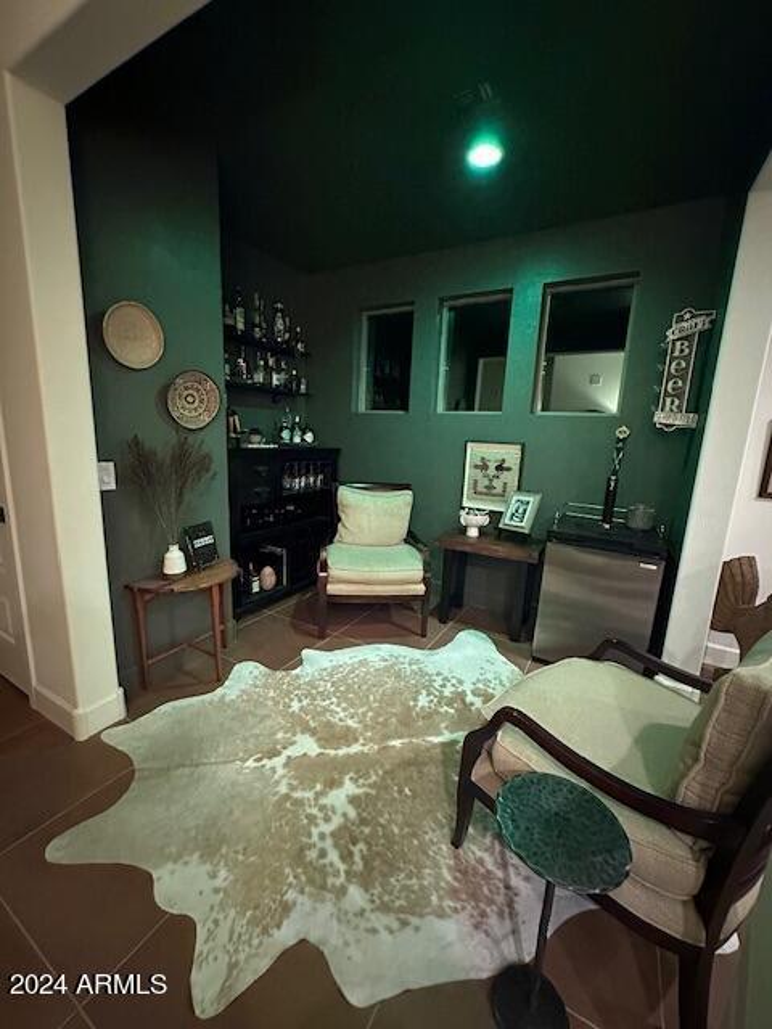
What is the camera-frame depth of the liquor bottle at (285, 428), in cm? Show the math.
Edge pixels: (286, 407), (284, 444)
True size across the view ≈ 32.8 cm
Apparent size = √((286 - 284)² + (444 - 407)²) = 37 px
Focal length ≈ 420 px
Distance = focal length × true size / apparent size = 420 × 32.8 / 37 = 372.3 cm
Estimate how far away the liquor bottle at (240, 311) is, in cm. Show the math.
Edge pixels: (238, 289), (240, 333)
True size across the view ≈ 32.3 cm
Apparent size = √((240 - 238)² + (333 - 289)²) = 44 px
Distance = focal length × true size / apparent size = 420 × 32.3 / 44 = 308.3 cm
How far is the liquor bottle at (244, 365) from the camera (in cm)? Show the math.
Edge pixels: (242, 347), (247, 383)
True size across the view ≈ 27.0 cm
Apparent size = √((247 - 242)² + (383 - 347)²) = 36 px
Distance = focal length × true size / apparent size = 420 × 27.0 / 36 = 315.0 cm
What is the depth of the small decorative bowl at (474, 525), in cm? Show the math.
Edge pixels: (459, 520), (490, 520)
True size across the view ≈ 22.9 cm
Apparent size = 490 - 459 = 31 px
Distance = focal length × true size / apparent size = 420 × 22.9 / 31 = 310.3 cm
